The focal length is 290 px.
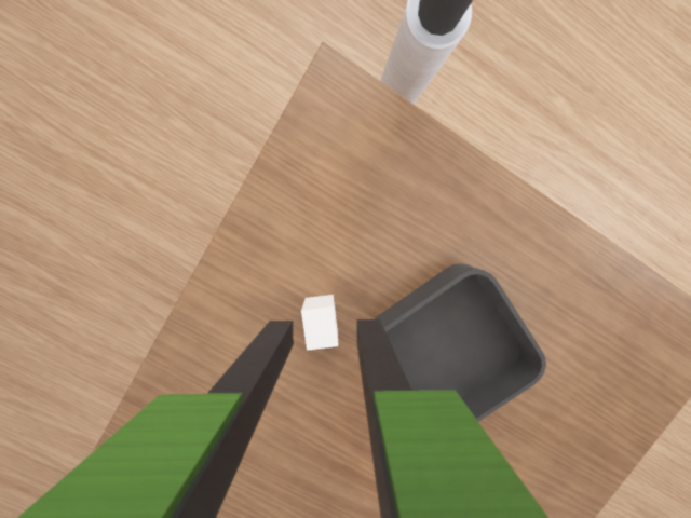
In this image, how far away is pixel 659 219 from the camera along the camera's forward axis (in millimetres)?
1243

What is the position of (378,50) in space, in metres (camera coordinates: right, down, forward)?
(0.124, -0.786, 1.100)

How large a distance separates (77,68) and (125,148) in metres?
0.312

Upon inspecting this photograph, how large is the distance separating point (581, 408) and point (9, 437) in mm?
2053

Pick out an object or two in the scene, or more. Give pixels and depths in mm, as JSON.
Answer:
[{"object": "bin", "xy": [464, 340], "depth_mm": 481}, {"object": "block", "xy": [320, 322], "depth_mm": 404}]

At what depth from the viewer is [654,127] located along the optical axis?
1.187 meters

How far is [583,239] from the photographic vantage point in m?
0.469

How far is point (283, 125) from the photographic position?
0.425 meters

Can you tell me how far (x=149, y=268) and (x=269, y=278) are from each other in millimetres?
983

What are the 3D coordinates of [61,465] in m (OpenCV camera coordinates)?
(-1.243, 0.904, 1.277)

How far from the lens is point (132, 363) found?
4.024 feet

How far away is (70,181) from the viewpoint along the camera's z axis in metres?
1.116

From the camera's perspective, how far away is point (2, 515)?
129.7 cm

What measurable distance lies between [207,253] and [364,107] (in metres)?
0.319

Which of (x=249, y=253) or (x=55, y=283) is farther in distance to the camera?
(x=55, y=283)

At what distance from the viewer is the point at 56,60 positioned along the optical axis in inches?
41.58

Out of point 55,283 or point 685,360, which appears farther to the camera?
point 55,283

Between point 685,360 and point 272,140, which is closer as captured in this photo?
point 272,140
